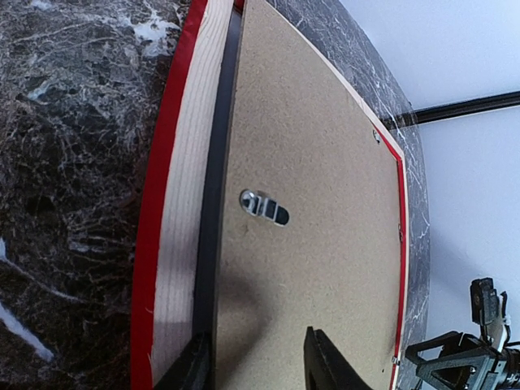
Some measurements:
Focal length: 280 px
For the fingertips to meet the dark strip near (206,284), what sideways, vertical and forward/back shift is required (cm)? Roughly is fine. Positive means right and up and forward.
-2, 1, 2

